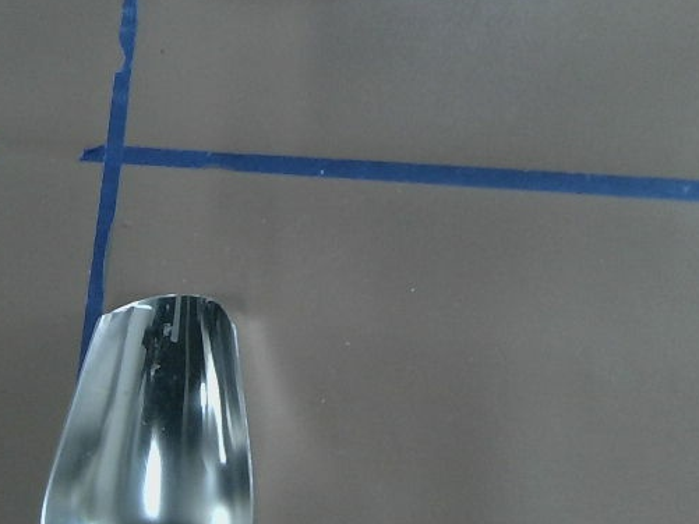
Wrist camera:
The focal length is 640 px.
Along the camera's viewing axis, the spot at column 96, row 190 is 339 millimeters out.
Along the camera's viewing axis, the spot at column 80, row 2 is 344 millimeters out.
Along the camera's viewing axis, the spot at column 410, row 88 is 322 millimeters out.
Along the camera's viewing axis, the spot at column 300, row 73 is 329 millimeters out.
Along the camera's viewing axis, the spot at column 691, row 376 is 305 millimeters out.
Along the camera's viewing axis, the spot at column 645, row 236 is 309 millimeters out.
